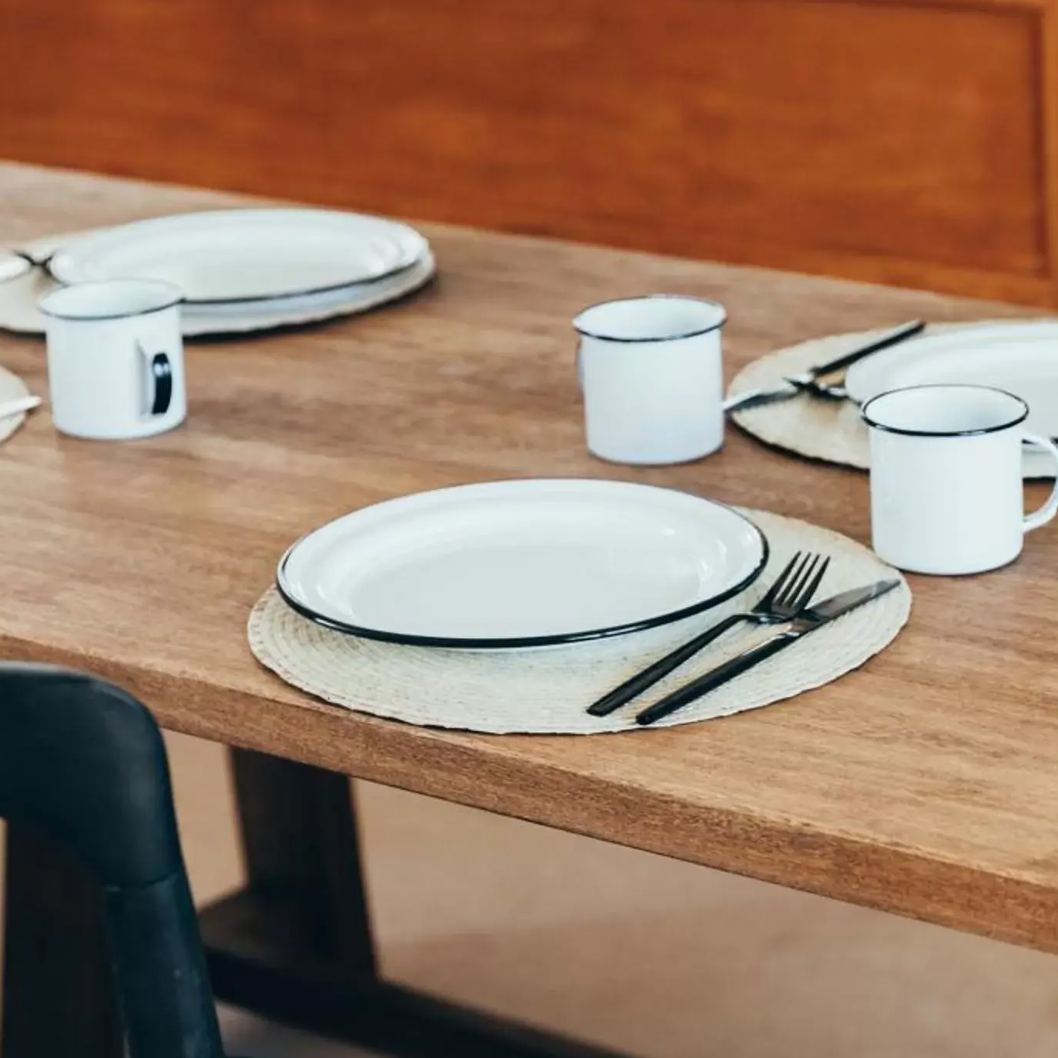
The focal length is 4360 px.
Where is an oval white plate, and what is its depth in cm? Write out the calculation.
Pixel: (522, 563)
Endpoints: (276, 576), (767, 549)
Size in the image = sqrt((767 - 276)^2 + (576 - 549)^2) = 492 px
Physical size: about 27.6 cm
Depth = focal length * physical size / size in the image = 4360 * 27.6 / 492 = 244.6 cm
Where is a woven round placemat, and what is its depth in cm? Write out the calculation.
Pixel: (580, 669)
Endpoints: (269, 669), (903, 623)
Size in the image = sqrt((903 - 269)^2 + (669 - 623)^2) = 636 px
Physical size: about 34.1 cm
Depth = focal length * physical size / size in the image = 4360 * 34.1 / 636 = 233.8 cm
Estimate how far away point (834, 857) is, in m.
2.16
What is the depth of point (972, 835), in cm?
215.3
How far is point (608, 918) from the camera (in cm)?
389.6
